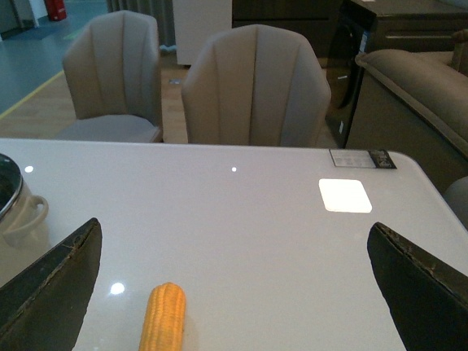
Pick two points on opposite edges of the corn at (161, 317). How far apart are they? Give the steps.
Physical size: about 4.8 cm
Endpoints: (145, 315), (185, 320)
Size in pixels = sqrt((185 - 145)^2 + (320 - 315)^2) = 40 px
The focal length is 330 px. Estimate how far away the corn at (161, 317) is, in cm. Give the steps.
Distance from the camera = focal length * physical size / size in pixels = 330 * 4.8 / 40 = 39.6 cm
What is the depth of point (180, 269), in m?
0.502
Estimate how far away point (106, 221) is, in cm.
59.4
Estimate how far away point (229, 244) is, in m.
0.549
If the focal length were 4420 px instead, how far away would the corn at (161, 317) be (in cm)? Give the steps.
Distance from the camera = focal length * physical size / size in pixels = 4420 * 4.8 / 40 = 530.4 cm
